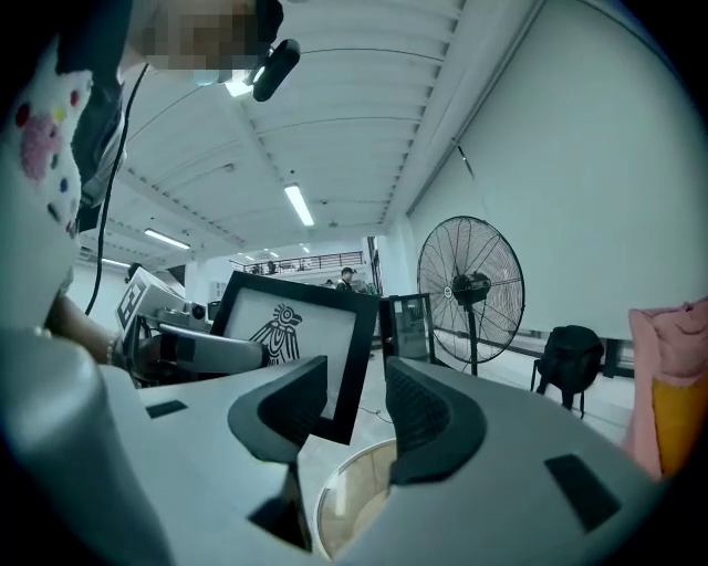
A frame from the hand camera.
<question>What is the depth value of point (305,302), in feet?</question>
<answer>Around 0.4 feet</answer>
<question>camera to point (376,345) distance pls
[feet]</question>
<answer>Around 11.0 feet</answer>
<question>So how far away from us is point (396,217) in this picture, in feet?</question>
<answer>Around 10.3 feet</answer>
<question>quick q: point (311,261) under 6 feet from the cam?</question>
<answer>No</answer>
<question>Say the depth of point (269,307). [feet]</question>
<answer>Around 0.4 feet</answer>
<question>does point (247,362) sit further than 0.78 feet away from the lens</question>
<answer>No</answer>
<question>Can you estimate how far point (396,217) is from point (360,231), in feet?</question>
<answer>Around 3.7 feet</answer>
